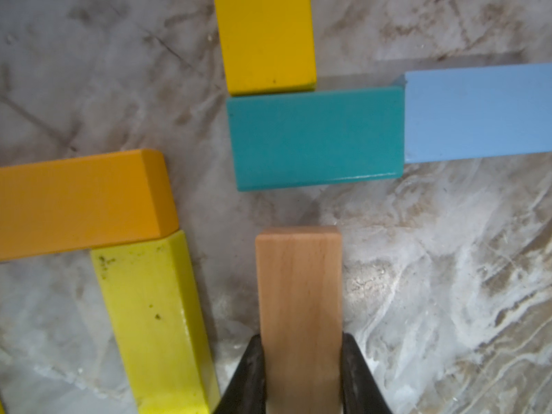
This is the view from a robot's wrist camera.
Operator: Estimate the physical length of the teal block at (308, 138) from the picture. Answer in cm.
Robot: 5.9 cm.
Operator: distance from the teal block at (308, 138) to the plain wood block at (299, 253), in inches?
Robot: 1.4 in.
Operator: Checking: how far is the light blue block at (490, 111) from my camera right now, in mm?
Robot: 82 mm.
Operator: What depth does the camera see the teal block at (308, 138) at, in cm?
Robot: 7.9 cm.
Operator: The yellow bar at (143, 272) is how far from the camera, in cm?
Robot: 8.5 cm.
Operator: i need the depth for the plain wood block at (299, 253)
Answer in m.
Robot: 0.077 m.
